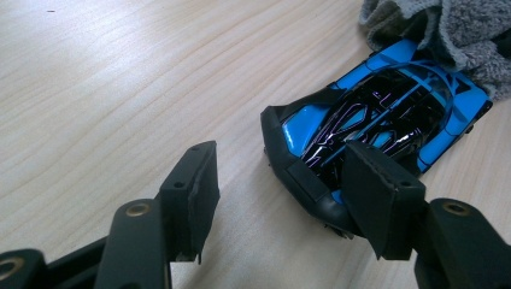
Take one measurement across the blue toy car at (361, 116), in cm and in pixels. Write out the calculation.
True span ≈ 6.0 cm
Endpoints: (331, 84), (417, 175)
Span in the image = √((417 − 331)² + (175 − 84)²) = 125 px
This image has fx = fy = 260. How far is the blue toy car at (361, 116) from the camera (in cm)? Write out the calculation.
Distance = focal length × true span / span in the image = 260 × 6.0 / 125 = 12.5 cm
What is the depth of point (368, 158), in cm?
8.2
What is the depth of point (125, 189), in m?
0.125
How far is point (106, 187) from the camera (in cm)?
12.5
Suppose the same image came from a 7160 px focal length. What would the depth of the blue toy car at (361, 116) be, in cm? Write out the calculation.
Distance = focal length × true span / span in the image = 7160 × 6.0 / 125 = 343.7 cm
